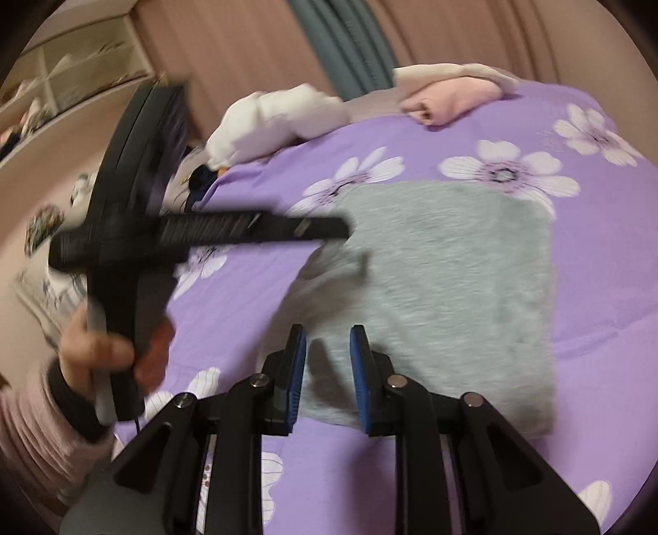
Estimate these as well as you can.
From the camera, how far is point <239, 324>? 28 centimetres
Estimate how far from the lens point <177, 251> is. 9 centimetres
which one closer to camera, point <266, 287> or point <186, 229>? Point <186, 229>
Find the distance between point <360, 254> and the camera. 20 centimetres
Which is farther out, point <154, 333> or point <297, 63>? Point <297, 63>
How far are point <177, 251> and point <266, 287> from each other? 24 centimetres
